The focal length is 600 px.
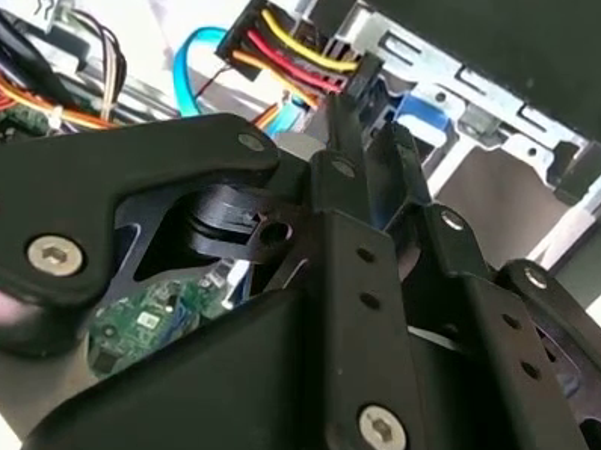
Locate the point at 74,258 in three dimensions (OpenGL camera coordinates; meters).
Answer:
(-0.027, -0.004, -0.072)

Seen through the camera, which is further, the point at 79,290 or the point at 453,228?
the point at 453,228

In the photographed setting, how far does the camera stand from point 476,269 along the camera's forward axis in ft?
0.37

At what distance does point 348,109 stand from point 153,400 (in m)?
0.10

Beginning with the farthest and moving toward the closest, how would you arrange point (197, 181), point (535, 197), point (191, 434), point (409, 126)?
point (535, 197)
point (409, 126)
point (197, 181)
point (191, 434)

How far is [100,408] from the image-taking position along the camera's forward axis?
0.202 feet

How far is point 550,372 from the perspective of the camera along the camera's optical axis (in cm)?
8.7

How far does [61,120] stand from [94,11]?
10.5 cm

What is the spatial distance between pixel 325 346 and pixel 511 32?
0.372 feet

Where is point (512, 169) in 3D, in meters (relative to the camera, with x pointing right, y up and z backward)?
(0.096, 0.025, -0.265)

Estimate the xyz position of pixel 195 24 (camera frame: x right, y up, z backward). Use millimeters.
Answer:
(-58, 111, -324)

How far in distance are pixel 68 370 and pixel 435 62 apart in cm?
12.5

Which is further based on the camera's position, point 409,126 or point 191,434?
point 409,126

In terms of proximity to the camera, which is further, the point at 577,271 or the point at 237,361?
the point at 577,271

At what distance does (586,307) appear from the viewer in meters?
0.20

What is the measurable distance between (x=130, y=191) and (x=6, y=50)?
17.9cm

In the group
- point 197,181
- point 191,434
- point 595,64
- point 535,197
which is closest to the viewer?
point 191,434

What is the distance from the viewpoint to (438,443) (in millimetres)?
76

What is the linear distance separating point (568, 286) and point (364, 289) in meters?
0.14

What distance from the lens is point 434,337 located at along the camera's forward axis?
0.10 m

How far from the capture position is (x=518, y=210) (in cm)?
23.6

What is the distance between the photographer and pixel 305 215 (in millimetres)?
107

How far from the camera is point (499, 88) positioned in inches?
6.44
